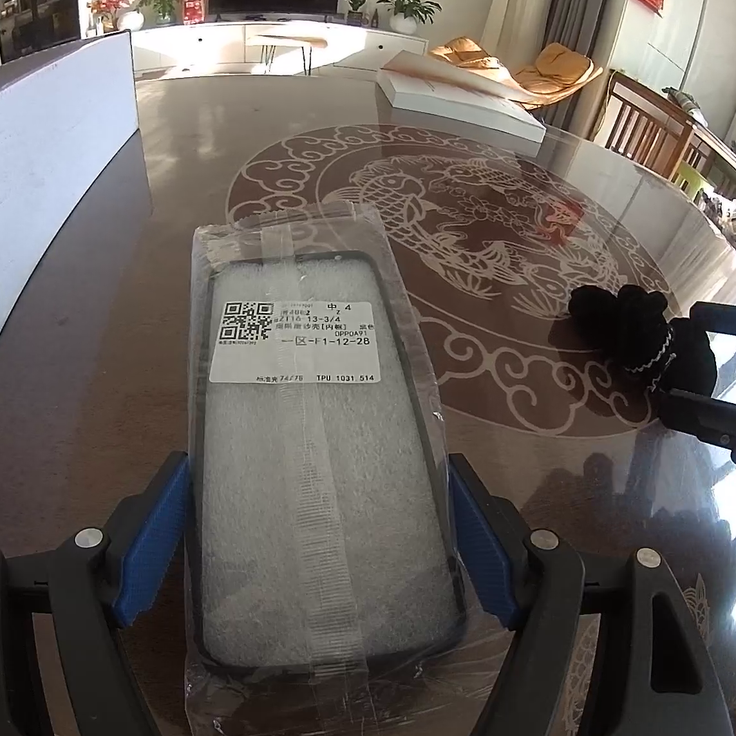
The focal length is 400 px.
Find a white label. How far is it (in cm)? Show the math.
Location: (264, 340)
Edges: (216, 341), (376, 342)
Size in the image = √((376 - 216)² + (342 - 341)²) = 160 px
Real size ≈ 6.0 cm
Depth = focal length × real size / size in the image = 400 × 6.0 / 160 = 15.0 cm
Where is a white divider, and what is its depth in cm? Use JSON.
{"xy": [53, 139], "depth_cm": 17.2}
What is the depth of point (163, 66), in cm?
208.2
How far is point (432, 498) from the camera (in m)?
0.108
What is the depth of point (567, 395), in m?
0.159
